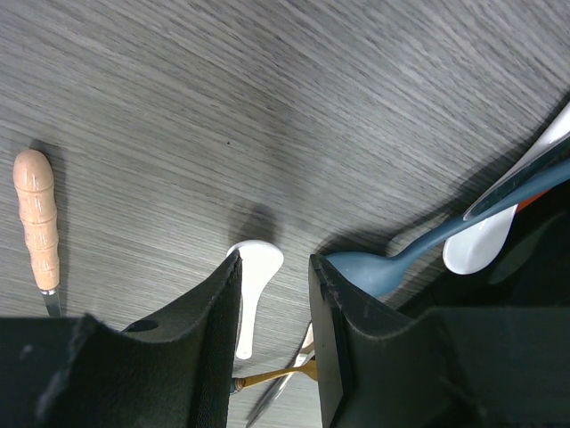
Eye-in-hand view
Question: Distance, the blue spoon at (374, 267) to pixel (222, 358) (inches)? Don't guess: give "n/a" if it isn't shown.
Answer: roughly 3.4 inches

Question: Locate the short white spoon and estimate the distance from the camera (inches). Don't guess: give "n/a" if it isn't shown.
Answer: (254, 267), 6.4 inches

